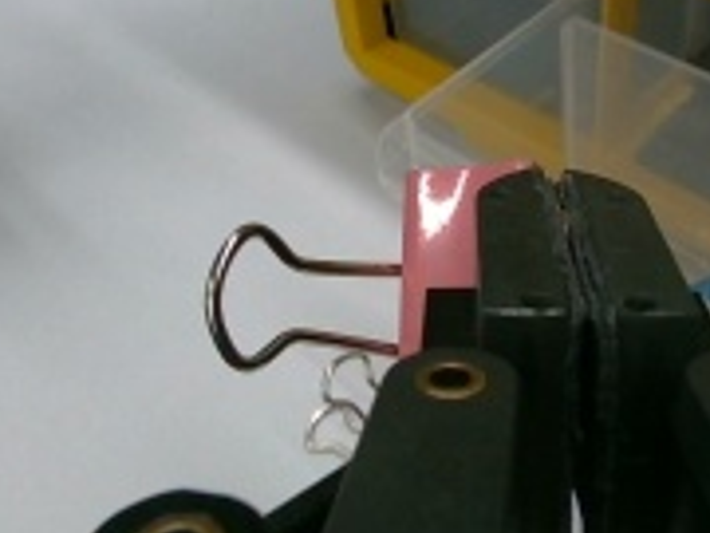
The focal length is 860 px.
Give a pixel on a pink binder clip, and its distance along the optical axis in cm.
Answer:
(447, 234), 11.6 cm

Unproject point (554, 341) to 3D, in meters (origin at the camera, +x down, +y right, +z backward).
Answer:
(0.007, 0.018, -0.078)

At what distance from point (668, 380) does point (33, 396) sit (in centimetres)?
27.8

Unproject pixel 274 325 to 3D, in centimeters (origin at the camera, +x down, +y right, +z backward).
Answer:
(2.0, -2.7, -31.6)

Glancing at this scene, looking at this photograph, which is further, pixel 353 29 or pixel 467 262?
pixel 353 29

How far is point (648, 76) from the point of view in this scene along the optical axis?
231 mm

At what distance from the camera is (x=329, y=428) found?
0.284 meters

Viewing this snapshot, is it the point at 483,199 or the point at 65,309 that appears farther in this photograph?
the point at 65,309

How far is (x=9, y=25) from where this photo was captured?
1.592 feet

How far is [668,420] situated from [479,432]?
0.074ft

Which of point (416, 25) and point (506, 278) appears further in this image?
point (416, 25)

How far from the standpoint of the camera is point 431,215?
12.3 centimetres

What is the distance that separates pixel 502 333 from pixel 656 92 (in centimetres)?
18.1

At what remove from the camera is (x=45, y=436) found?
304mm

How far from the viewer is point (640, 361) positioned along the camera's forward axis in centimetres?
7.5

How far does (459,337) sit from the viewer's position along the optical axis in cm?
8.8

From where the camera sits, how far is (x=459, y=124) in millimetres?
233

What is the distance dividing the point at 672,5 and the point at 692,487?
0.721 feet

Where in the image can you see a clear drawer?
(672, 136)
